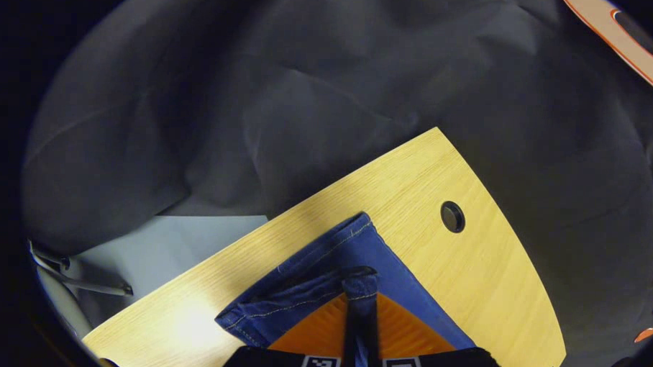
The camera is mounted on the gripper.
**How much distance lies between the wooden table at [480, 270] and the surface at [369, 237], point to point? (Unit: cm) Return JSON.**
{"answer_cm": 23.4}

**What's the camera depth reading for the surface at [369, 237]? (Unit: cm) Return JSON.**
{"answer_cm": 25.7}

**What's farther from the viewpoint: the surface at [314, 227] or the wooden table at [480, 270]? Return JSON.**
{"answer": "wooden table at [480, 270]"}

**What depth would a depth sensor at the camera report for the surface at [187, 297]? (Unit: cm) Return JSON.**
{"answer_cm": 16.8}

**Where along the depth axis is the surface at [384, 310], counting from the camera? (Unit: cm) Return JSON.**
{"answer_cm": 10.3}

